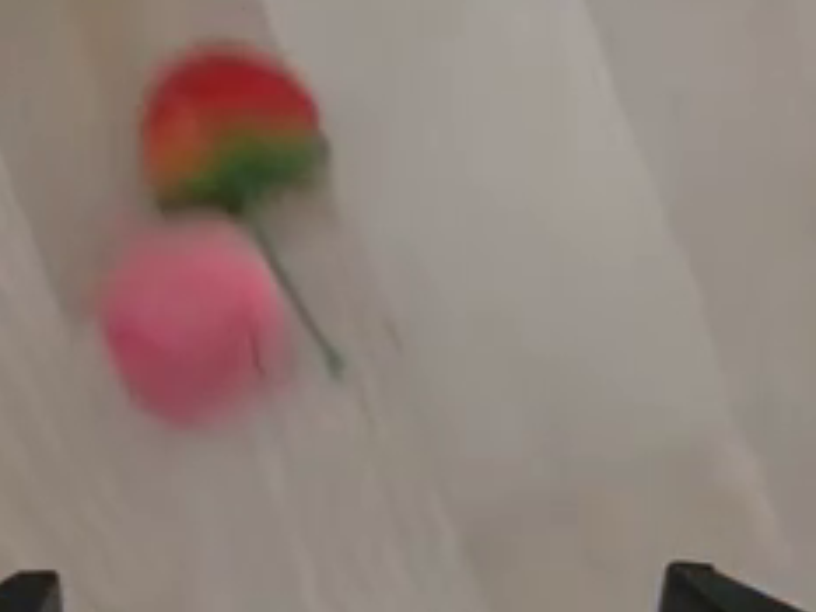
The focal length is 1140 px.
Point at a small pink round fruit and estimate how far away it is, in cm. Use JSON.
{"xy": [190, 295], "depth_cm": 16.0}
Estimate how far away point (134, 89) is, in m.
0.181
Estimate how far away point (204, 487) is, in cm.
18.2
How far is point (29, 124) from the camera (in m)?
0.182
